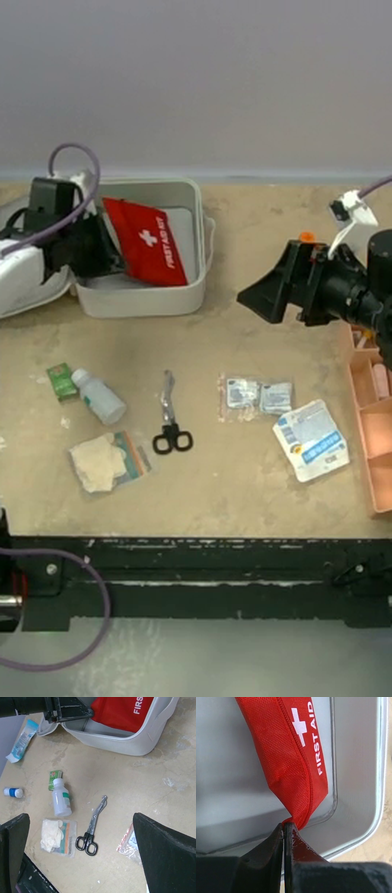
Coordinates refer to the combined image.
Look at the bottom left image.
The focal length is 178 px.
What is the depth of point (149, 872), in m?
0.115
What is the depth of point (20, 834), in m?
0.127
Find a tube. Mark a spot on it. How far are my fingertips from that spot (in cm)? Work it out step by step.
Where the fingertips would meet: at (81, 816), depth: about 15.0 cm
Tube: at (23, 740), depth: about 66.1 cm
Forward = object depth - fingertip depth = 66.1 - 15.0 = 51.1 cm
Right of the fingertips: about -22.3 cm
Down from the fingertips: about -23.2 cm
Total distance = sqrt(forward^2 + right^2 + down^2) = sqrt(51.1^2 + (-22.3)^2 + (-23.2)^2) = 60.4 cm
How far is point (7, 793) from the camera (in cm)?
62.8
